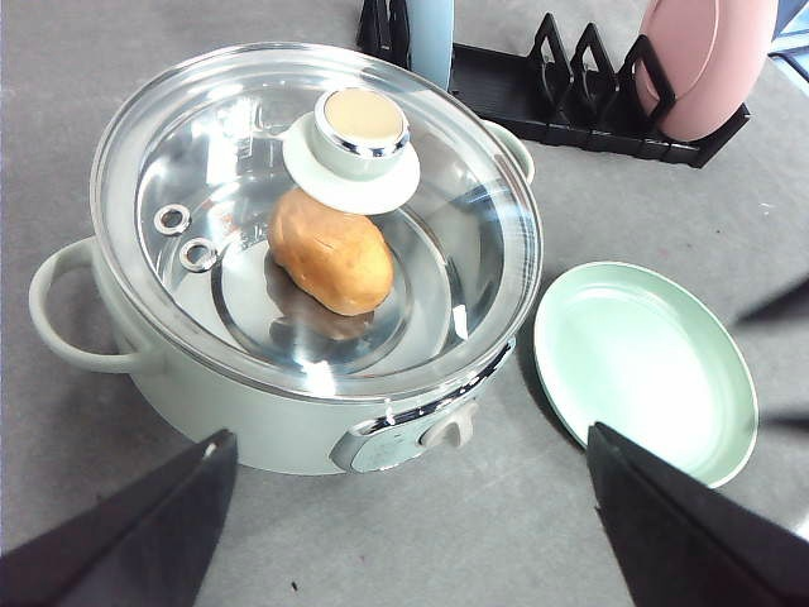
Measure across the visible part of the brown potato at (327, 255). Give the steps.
Actual size ≈ 8.4 cm
Endpoints: (269, 231), (392, 282)
Apparent size = √((392 − 269)² + (282 − 231)²) = 133 px
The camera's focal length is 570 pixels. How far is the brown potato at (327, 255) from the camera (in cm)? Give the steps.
Depth = focal length × actual size / apparent size = 570 × 8.4 / 133 = 36.0 cm
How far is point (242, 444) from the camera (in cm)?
31.0
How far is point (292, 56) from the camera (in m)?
0.363
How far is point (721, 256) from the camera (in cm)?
60.9
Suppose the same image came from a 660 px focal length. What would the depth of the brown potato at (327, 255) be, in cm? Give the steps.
Depth = focal length × actual size / apparent size = 660 × 8.4 / 133 = 41.7 cm
